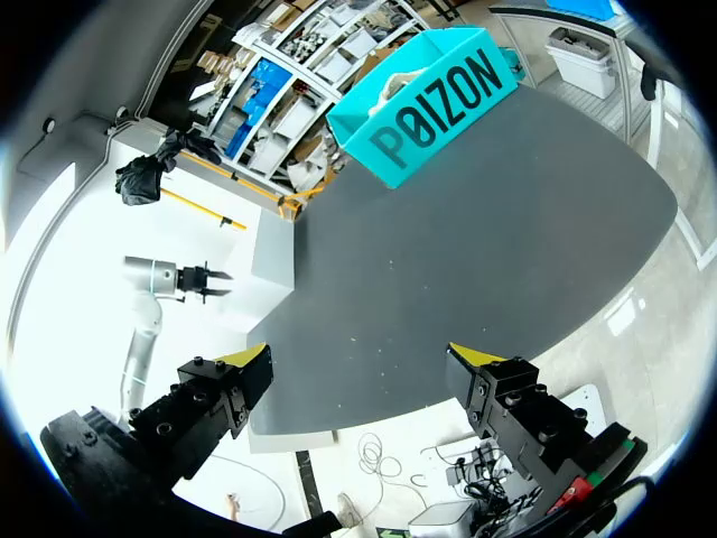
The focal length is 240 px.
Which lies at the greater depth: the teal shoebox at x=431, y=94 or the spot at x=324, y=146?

the spot at x=324, y=146

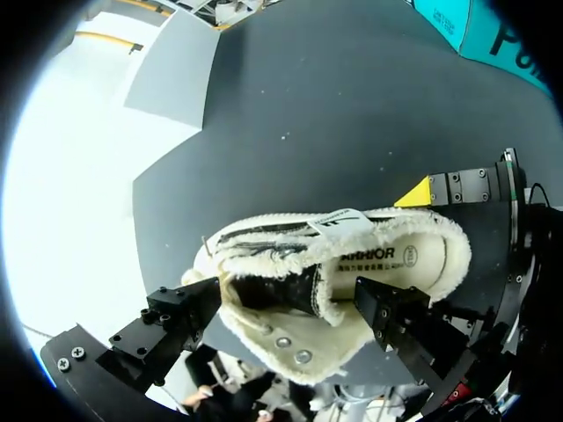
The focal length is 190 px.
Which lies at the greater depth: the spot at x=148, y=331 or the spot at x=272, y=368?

the spot at x=272, y=368

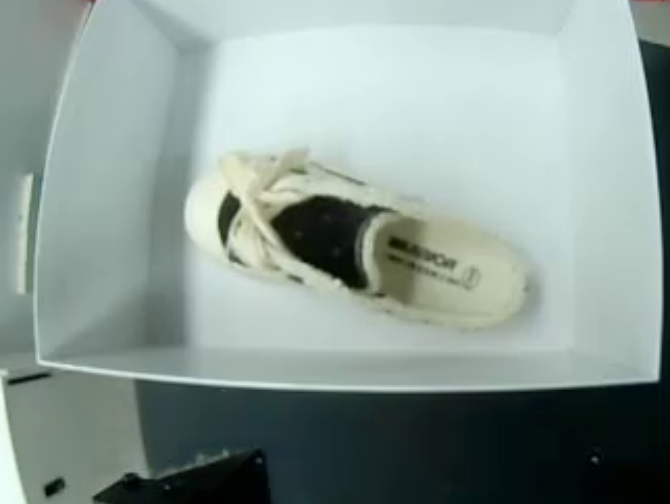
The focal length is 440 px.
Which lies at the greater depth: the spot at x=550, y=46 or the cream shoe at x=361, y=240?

the spot at x=550, y=46

